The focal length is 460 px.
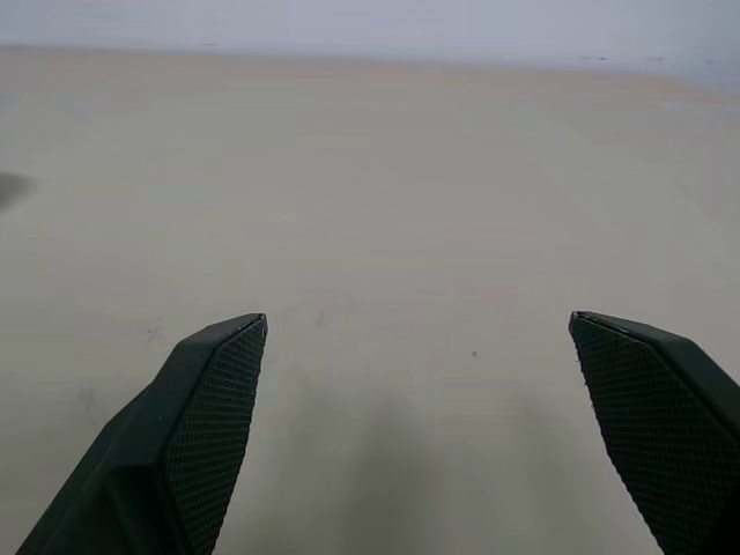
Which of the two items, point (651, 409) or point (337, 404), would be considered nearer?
point (651, 409)

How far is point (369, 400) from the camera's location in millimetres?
143

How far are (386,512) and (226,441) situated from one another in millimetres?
58

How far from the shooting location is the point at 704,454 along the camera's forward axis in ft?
0.207

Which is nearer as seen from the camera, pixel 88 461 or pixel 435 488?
pixel 88 461

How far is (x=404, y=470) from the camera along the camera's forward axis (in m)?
0.124

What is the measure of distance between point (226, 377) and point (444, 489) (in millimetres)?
70

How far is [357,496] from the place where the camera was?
0.119 meters

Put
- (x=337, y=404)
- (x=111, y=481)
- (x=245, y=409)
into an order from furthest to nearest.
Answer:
(x=337, y=404) → (x=245, y=409) → (x=111, y=481)

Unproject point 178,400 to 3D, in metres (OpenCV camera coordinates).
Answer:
(-0.027, 0.018, 0.065)

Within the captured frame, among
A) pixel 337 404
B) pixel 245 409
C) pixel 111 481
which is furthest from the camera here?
pixel 337 404

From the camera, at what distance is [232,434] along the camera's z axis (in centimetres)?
8.2

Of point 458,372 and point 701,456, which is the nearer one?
point 701,456

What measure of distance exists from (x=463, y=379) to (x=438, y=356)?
1.6 cm

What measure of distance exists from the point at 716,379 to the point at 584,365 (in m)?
0.031

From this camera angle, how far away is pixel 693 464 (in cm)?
6.5

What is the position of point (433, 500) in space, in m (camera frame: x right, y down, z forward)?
(0.018, 0.057, 0.117)

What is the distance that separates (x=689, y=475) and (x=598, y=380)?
0.028 metres

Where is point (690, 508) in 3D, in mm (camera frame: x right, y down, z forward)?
(47, 34, 66)

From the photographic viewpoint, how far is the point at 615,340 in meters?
0.086

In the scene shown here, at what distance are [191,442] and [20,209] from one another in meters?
0.278

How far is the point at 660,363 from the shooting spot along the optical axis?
0.073 meters

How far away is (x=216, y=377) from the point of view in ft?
0.245
